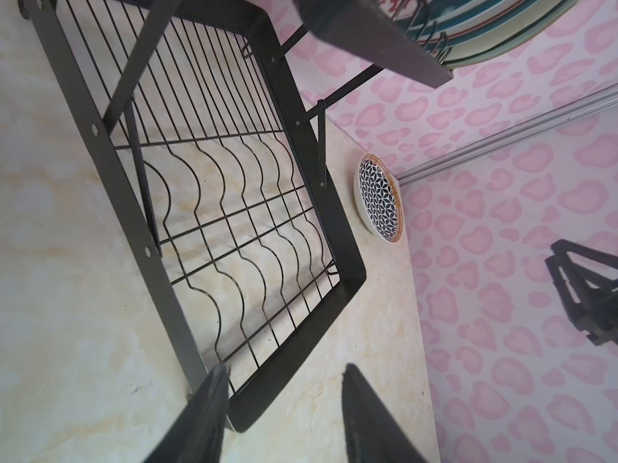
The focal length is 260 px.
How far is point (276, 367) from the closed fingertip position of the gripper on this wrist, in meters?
0.209

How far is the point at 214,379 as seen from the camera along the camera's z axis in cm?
8.1

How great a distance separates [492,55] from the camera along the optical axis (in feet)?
0.704

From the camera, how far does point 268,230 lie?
1.150ft

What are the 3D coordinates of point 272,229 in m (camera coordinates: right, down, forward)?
(-0.053, -0.002, 0.358)

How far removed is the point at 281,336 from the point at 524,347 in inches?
23.66

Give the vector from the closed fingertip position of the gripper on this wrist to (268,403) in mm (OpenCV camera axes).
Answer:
(-28, 94, 135)

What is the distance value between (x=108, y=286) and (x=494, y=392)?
0.797 metres

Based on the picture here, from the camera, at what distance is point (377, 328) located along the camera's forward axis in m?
0.540

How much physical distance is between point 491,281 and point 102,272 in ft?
2.622

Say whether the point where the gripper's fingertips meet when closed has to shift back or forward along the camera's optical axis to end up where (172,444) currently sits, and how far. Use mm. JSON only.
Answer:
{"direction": "back", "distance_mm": 37}

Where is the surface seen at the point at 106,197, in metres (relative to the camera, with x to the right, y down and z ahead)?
(-0.189, -0.030, 0.224)

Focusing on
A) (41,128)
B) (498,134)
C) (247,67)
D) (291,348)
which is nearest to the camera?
(41,128)

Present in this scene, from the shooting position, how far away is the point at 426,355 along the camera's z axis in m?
0.743

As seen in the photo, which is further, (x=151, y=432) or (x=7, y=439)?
(x=151, y=432)

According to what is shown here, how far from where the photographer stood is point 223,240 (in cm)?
29.1

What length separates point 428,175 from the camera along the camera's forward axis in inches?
33.05

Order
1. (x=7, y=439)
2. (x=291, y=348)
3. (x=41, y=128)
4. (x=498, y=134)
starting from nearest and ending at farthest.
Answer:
(x=7, y=439), (x=41, y=128), (x=291, y=348), (x=498, y=134)

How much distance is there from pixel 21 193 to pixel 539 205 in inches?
35.64

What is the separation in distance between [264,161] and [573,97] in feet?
2.386

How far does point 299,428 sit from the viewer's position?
1.097 ft

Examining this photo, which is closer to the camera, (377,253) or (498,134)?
(377,253)

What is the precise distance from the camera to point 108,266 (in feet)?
0.701

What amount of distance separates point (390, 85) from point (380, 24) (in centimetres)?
53.8

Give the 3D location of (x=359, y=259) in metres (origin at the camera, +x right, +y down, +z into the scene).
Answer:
(0.077, 0.042, 0.417)

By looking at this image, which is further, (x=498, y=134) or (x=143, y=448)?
(x=498, y=134)

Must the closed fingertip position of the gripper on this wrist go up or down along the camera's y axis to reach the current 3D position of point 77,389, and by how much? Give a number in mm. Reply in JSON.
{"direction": "down", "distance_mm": 63}
